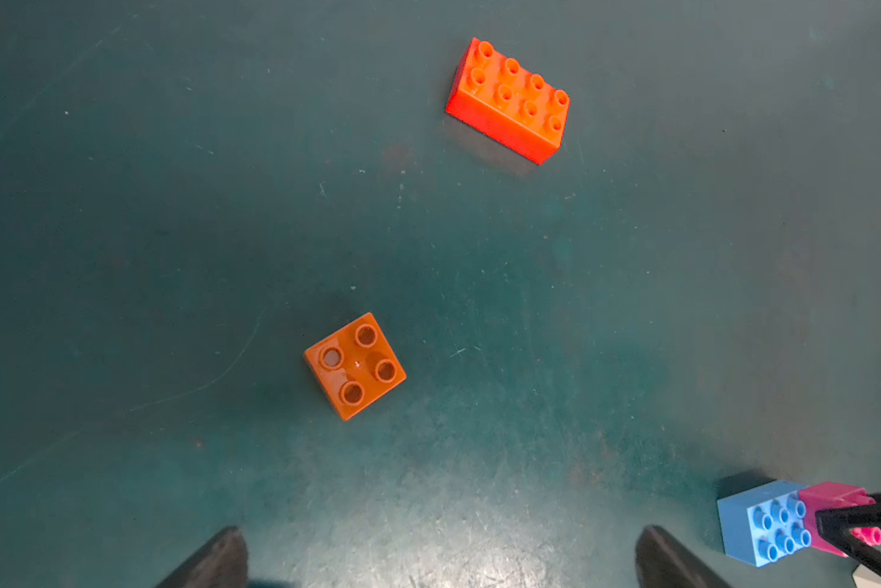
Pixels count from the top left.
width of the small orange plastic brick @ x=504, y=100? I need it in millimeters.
Around 39 mm, I'd say.

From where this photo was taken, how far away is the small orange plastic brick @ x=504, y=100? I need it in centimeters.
Maybe 20.8 cm.

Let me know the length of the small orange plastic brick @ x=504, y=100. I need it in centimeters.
6.4 cm or so.

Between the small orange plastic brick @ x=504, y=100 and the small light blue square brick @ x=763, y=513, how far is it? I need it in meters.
Somewhere around 0.261 m.

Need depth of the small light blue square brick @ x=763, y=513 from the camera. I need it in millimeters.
Its depth is about 231 mm.

